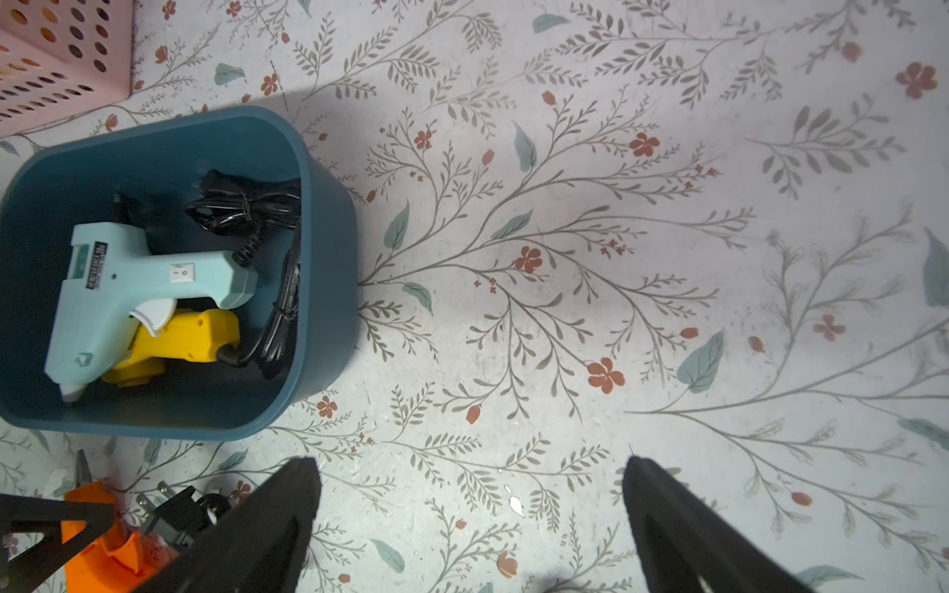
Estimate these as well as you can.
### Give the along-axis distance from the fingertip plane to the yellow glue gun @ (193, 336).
about 11.8 cm

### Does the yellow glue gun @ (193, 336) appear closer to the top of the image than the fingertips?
yes

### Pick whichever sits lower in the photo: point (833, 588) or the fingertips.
point (833, 588)

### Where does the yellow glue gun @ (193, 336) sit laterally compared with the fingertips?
18.4 cm left

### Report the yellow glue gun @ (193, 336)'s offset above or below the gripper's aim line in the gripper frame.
3.5 cm down

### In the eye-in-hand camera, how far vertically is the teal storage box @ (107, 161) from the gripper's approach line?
6.0 cm up

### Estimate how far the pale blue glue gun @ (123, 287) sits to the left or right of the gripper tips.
22.1 cm left

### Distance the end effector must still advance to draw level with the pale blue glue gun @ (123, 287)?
about 12.3 cm

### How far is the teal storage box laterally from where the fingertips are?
24.9 cm left

